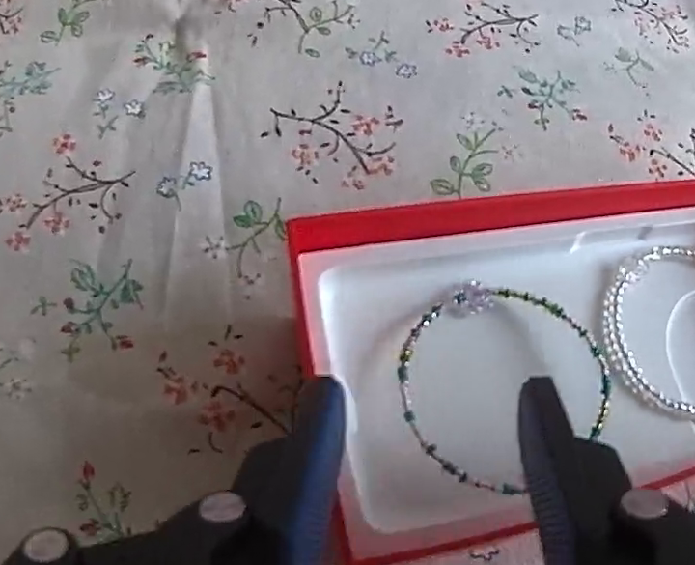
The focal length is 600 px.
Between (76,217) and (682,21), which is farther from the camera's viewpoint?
(682,21)

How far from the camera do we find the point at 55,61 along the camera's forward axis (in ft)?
0.823

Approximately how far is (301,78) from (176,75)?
0.187 ft

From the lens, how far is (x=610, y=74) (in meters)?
0.266

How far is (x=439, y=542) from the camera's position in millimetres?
123

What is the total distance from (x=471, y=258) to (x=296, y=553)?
0.381 feet

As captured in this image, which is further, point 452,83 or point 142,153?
point 452,83

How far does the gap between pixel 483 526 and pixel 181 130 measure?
187 millimetres

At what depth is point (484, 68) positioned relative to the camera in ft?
0.855

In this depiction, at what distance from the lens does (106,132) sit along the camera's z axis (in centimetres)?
23.0

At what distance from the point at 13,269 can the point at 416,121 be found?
0.175 meters

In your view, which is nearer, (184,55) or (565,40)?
(184,55)

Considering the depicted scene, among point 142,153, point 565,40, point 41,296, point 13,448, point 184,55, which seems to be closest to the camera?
point 13,448

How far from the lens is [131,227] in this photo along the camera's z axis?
21.4cm

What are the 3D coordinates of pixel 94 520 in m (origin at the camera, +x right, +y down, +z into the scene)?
(-0.081, 0.075, 0.165)

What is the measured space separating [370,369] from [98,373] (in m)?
0.096

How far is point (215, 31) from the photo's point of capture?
0.849 feet

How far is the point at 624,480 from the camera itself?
0.081 meters

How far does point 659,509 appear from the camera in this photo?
0.233ft

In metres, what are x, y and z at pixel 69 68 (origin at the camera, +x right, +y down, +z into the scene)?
(-0.136, -0.098, 0.249)

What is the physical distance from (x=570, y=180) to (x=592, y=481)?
0.181 meters

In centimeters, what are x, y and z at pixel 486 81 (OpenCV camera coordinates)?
(6.3, -9.2, 25.6)

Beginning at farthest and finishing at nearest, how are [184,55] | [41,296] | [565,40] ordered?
[565,40]
[184,55]
[41,296]
